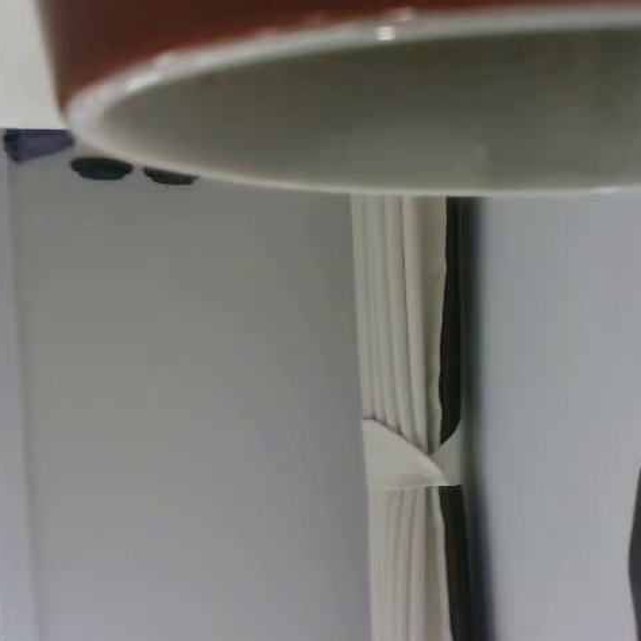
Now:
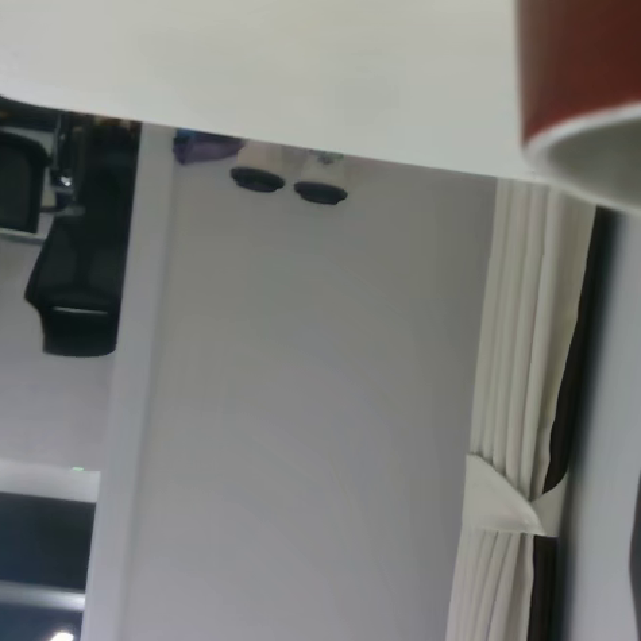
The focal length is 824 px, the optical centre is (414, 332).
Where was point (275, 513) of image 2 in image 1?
[177, 510]
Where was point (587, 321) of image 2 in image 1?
[459, 270]
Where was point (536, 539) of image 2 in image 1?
[441, 489]
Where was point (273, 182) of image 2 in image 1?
[118, 169]
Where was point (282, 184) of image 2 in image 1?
[129, 169]
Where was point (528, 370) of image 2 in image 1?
[407, 327]
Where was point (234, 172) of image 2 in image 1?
[74, 163]
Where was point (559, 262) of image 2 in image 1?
[421, 216]
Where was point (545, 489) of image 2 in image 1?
[442, 439]
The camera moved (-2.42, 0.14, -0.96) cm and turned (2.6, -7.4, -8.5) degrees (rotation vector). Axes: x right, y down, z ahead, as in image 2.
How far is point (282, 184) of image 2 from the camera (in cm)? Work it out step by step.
Match in image 1: (129, 169)
Lens distortion: small
Without the rotation = (129, 169) rotated by (-2.6, 7.4, 8.5) degrees = (268, 181)
Shift in x = 268 - 282 = -14 px
Pixels from centre = 268 - 414 = -146 px
Depth = (focal length * move right - pixels from centre * move ahead) / shift = (824 * (-2.42) - (-146) * (-0.96)) / (-14) = (-1994.08 - 140.16) / (-14) = -2134.24 / (-14) = 152.4 cm
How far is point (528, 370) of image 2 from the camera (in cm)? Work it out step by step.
Match in image 1: (407, 327)
Lens distortion: small
Without the rotation = (407, 327) rotated by (-2.6, 7.4, 8.5) degrees = (512, 371)
Shift in x = 512 - 528 = -16 px
Pixels from centre = 512 - 414 = 98 px
Depth = (focal length * move right - pixels from centre * move ahead) / shift = (824 * (-2.42) - 98 * (-0.96)) / (-16) = (-1994.08 - (-94.08)) / (-16) = -1900 / (-16) = 118.8 cm
